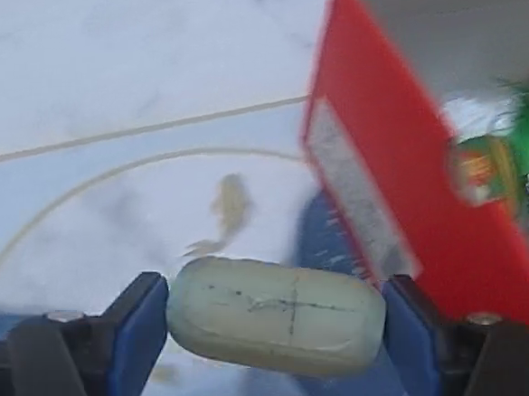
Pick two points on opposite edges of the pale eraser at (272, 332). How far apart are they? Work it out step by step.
Physical size: about 2.5 cm
Endpoints: (267, 371), (282, 265)
Size in pixels = sqrt((282 - 267)^2 + (371 - 265)^2) = 107 px
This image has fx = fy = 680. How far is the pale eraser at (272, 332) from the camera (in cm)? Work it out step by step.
Depth = focal length * physical size / size in pixels = 680 * 2.5 / 107 = 15.9 cm
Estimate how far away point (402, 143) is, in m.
0.257
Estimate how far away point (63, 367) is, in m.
0.088
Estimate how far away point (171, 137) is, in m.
0.351
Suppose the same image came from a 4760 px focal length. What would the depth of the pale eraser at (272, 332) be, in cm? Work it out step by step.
Depth = focal length * physical size / size in pixels = 4760 * 2.5 / 107 = 111.2 cm
